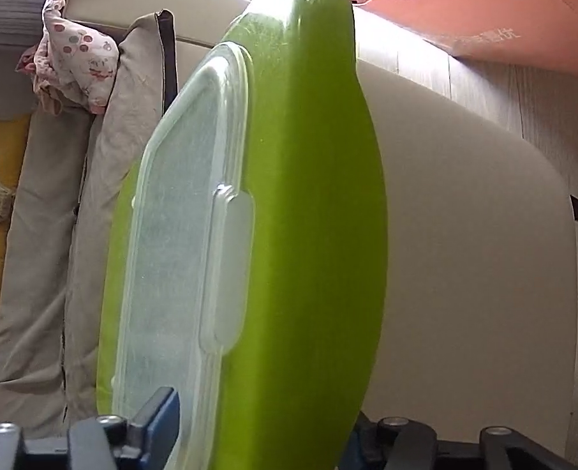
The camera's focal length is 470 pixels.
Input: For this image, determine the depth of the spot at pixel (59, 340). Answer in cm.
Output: 148.8 cm
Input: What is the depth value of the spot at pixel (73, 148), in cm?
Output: 158.6 cm
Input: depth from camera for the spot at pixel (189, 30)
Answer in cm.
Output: 122.4 cm
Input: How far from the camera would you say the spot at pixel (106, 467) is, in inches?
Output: 2.8 in
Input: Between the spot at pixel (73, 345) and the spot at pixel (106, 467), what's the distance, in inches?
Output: 43.3 in
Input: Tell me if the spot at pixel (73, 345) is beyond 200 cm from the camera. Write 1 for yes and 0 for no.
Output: 0
